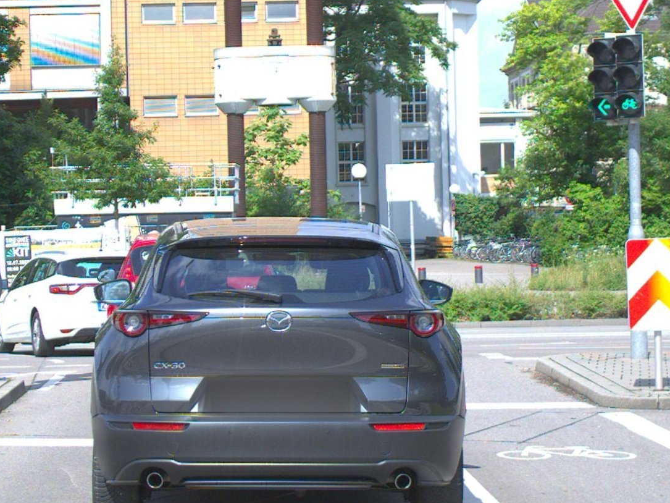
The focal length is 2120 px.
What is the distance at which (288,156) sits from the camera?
7184cm

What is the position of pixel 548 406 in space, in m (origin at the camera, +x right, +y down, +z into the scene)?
(1.78, 1.29, 17.83)

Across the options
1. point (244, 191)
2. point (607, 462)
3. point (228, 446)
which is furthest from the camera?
point (244, 191)

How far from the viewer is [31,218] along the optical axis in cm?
6367

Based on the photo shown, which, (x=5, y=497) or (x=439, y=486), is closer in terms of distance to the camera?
(x=439, y=486)

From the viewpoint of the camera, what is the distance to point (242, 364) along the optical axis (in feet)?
30.6

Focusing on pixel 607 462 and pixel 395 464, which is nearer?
pixel 395 464

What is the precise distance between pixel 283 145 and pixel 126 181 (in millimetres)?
25776

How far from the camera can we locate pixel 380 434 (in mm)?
9348

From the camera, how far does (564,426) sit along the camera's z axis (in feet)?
52.5

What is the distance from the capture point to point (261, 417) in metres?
9.46

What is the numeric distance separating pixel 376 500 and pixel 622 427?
6.91 m

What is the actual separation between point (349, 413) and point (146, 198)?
36.3 m

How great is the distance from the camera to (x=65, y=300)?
27981mm

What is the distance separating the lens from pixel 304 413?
9.39 meters

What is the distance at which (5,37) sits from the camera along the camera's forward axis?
62.1 meters

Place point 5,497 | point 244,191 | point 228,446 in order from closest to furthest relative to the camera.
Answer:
point 228,446 → point 5,497 → point 244,191

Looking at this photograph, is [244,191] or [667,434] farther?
[244,191]

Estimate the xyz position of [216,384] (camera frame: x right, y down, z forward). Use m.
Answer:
(-0.52, 0.58, 9.35)

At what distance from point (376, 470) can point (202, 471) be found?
769mm

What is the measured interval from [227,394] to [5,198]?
179 feet

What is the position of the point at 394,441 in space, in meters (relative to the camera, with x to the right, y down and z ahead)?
(0.26, 0.83, 9.31)

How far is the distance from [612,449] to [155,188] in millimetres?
31587
